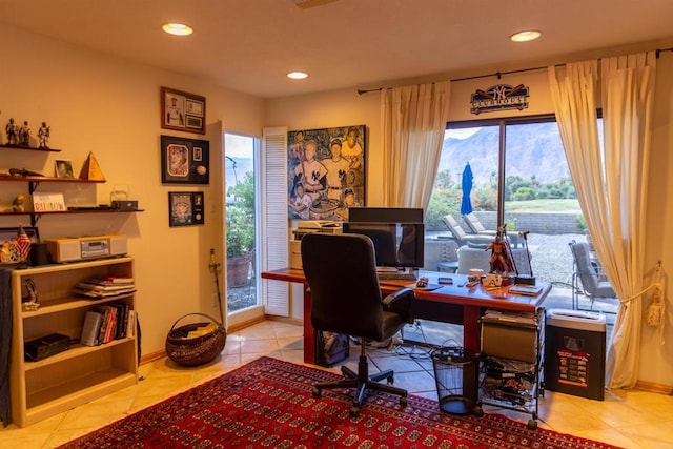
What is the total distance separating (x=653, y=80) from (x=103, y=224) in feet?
12.8

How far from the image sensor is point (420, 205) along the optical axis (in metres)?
3.82

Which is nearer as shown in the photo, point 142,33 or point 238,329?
point 142,33

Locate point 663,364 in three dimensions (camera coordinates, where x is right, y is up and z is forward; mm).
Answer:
(2227, -954, 3051)

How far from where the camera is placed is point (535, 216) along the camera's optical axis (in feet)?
11.6

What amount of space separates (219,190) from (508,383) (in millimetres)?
2872

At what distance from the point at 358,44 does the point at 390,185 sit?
52.0 inches

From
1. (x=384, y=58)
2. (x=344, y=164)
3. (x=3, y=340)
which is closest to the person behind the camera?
(x=3, y=340)

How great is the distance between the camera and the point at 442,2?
236cm

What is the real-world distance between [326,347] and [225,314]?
113cm

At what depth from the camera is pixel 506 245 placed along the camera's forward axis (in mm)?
3160

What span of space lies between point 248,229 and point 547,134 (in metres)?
2.92

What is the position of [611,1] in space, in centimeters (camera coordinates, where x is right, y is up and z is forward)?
(144, 117, 235)

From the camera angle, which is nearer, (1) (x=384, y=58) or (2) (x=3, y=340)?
(2) (x=3, y=340)

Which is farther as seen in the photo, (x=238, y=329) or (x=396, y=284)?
(x=238, y=329)

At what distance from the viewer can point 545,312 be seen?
306 centimetres

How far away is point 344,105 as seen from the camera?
4254 mm

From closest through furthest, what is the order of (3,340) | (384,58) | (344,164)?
(3,340) → (384,58) → (344,164)

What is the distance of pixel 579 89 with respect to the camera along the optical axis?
3.15 m

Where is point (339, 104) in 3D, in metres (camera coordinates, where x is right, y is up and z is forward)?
(0.03, 1.15, 4.28)

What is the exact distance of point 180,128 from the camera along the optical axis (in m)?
3.80

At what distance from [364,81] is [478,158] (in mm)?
1216

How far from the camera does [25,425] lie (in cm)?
258
